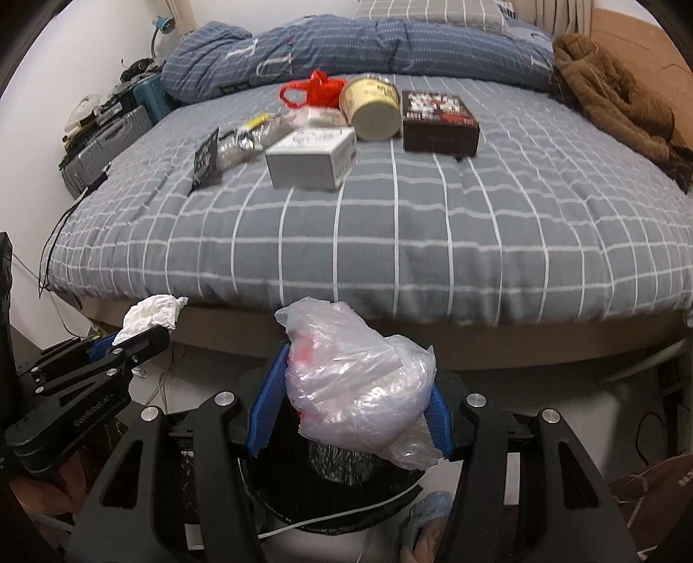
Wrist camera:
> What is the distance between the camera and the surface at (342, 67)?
about 67.8cm
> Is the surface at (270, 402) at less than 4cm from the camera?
no
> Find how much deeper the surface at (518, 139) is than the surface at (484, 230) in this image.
about 10.8cm
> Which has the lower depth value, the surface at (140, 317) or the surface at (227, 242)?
the surface at (140, 317)
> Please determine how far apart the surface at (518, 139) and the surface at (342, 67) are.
about 67.9cm
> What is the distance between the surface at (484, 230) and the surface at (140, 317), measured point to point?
about 28.2cm
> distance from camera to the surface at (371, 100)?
about 26.5cm
